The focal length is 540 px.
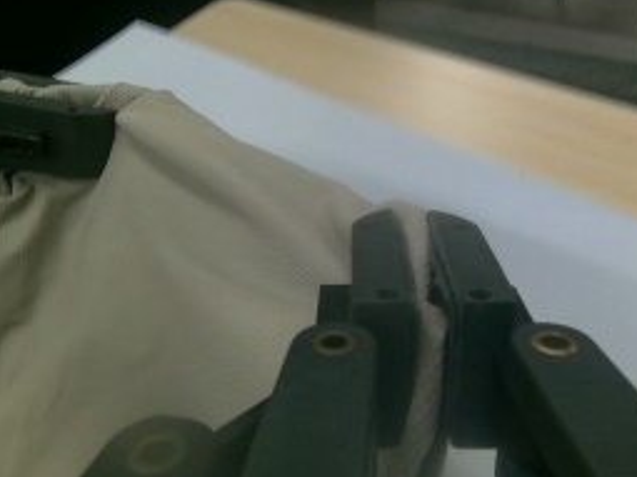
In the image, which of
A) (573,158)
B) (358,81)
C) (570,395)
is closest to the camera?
(570,395)

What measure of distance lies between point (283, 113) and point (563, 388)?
333mm

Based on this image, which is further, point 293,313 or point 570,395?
point 293,313

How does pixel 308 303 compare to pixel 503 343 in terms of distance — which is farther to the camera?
pixel 308 303

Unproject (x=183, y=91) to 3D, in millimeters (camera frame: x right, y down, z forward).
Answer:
(-103, -113, 422)

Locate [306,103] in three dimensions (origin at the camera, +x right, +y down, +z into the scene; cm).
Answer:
(-0.8, -9.3, 37.5)

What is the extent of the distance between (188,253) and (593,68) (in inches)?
57.47

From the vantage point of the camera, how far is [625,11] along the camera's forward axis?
144.8cm

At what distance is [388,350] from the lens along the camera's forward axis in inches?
3.08

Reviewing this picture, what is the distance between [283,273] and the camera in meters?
0.14

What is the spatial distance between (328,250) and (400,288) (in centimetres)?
5.2

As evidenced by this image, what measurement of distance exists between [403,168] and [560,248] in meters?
0.10

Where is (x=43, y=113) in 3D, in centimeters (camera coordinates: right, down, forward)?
(-8.2, -3.8, 16.9)

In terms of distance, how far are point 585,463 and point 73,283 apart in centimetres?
16.8

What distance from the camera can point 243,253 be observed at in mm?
148

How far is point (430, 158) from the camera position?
0.31 metres

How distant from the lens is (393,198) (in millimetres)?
299

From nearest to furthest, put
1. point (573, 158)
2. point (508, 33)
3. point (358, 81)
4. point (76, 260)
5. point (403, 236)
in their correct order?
1. point (403, 236)
2. point (76, 260)
3. point (573, 158)
4. point (358, 81)
5. point (508, 33)

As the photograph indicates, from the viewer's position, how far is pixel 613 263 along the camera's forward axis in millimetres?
242

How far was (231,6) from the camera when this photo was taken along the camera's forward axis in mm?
543

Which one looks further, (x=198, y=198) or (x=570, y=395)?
(x=198, y=198)

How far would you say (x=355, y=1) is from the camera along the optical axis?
1.29m

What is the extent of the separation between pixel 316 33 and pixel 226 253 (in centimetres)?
37.2
